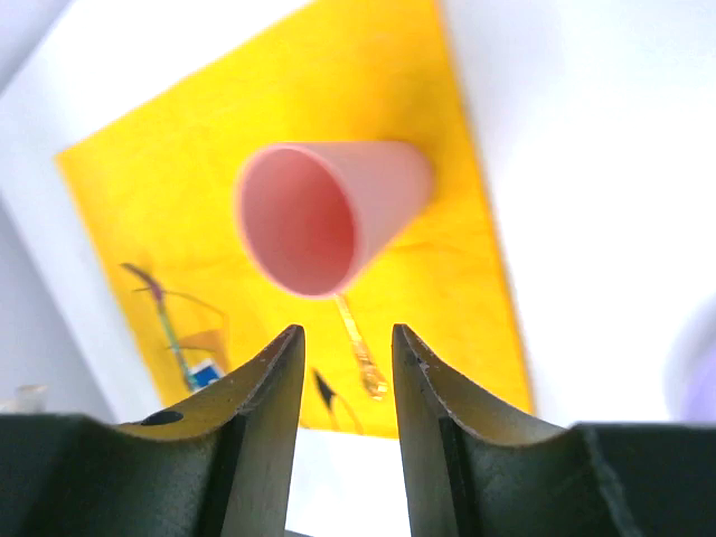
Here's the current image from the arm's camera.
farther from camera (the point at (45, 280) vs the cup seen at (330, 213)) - The point at (45, 280).
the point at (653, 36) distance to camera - 230 mm.
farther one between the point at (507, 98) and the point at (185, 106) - The point at (185, 106).
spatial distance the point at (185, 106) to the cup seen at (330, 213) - 229 mm.
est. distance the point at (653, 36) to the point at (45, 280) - 872 mm.
